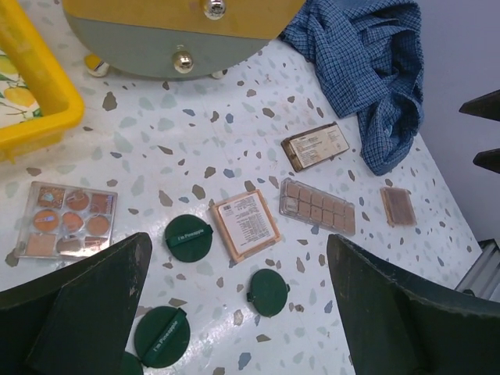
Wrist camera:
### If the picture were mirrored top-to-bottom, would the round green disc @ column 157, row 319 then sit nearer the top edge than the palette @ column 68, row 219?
Yes.

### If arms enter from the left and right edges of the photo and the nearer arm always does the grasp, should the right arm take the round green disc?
No.

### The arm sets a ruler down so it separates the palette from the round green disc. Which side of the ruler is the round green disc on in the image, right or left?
Right.

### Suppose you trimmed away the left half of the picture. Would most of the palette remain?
No.

